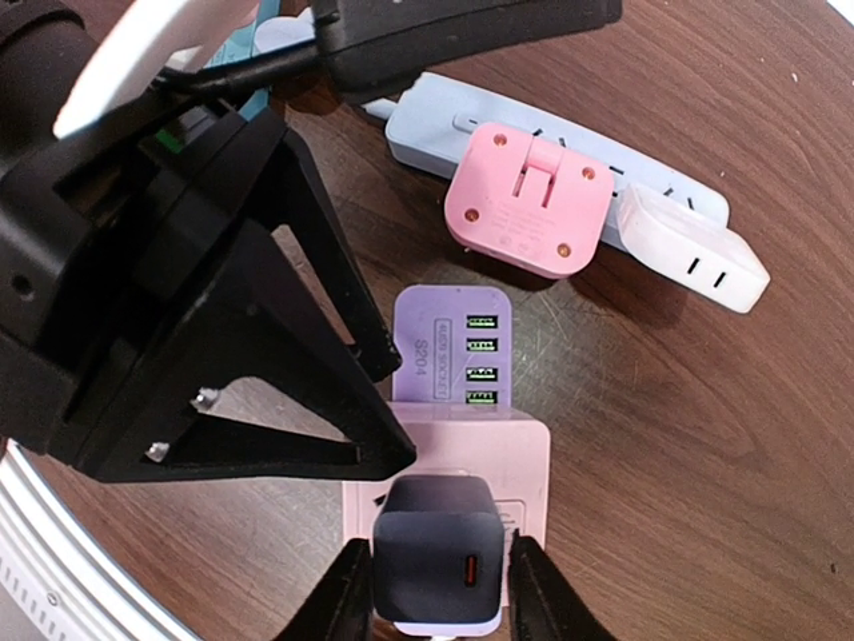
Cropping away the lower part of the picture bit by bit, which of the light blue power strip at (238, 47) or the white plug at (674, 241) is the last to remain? the light blue power strip
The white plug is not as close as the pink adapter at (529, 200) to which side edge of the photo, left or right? left
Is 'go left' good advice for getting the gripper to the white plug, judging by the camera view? no
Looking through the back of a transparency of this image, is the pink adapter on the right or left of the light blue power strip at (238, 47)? left
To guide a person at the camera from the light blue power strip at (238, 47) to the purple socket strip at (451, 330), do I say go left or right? right
